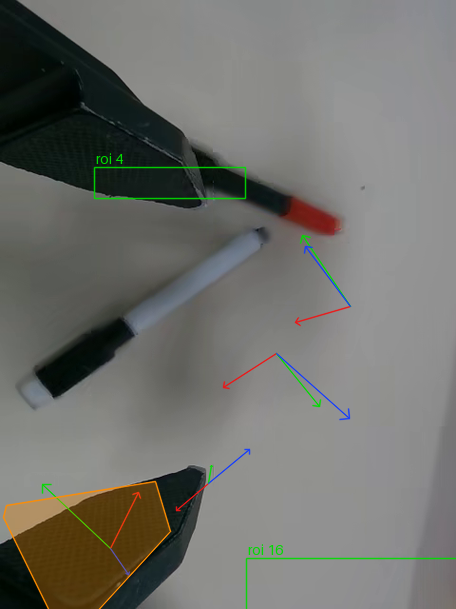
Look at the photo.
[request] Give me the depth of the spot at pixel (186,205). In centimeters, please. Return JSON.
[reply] {"result_cm": 10.3}
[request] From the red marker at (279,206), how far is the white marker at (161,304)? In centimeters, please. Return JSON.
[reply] {"result_cm": 6.6}
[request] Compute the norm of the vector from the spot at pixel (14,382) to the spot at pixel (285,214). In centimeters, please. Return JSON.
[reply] {"result_cm": 12.1}
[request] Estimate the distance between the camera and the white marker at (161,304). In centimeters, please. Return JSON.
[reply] {"result_cm": 14.3}
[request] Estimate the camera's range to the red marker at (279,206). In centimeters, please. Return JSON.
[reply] {"result_cm": 15.9}
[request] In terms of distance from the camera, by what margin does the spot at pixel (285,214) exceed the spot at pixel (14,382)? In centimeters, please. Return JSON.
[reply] {"result_cm": 4.4}
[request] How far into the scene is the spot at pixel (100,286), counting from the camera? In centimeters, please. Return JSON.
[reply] {"result_cm": 13.2}
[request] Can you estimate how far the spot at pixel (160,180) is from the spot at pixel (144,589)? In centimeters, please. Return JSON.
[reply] {"result_cm": 7.9}
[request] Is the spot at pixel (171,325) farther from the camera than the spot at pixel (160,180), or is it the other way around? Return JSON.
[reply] {"result": "spot at pixel (171,325)"}
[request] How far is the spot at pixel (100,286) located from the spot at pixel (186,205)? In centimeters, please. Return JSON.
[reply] {"result_cm": 4.9}
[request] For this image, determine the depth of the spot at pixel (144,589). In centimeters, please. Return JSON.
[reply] {"result_cm": 6.5}
